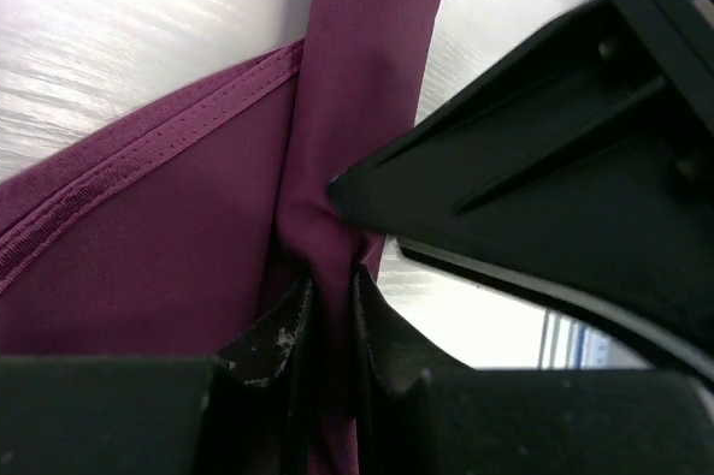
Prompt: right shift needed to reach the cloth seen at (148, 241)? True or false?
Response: false

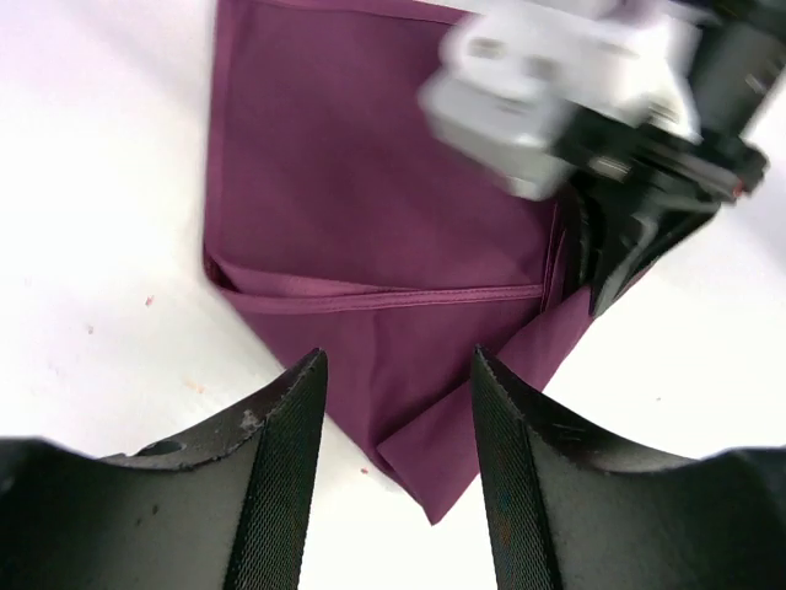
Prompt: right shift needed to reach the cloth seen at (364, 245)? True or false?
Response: false

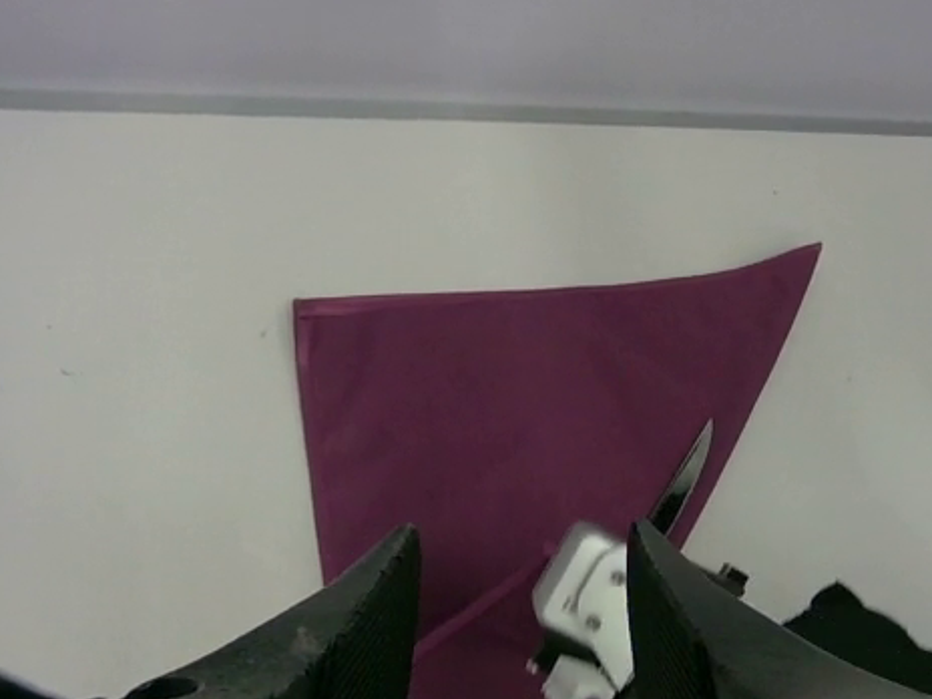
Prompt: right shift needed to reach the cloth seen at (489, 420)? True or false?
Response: false

